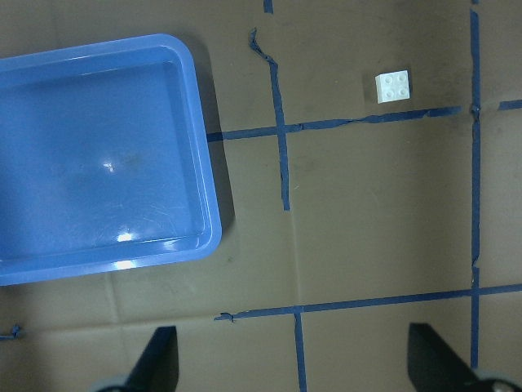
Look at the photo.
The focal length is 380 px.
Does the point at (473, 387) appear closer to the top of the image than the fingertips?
No
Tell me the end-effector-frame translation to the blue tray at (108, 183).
Left 208 millimeters, up 38 millimeters, forward 325 millimeters
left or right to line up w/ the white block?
Right
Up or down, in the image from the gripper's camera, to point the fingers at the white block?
Up
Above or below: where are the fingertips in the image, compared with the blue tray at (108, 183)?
Below
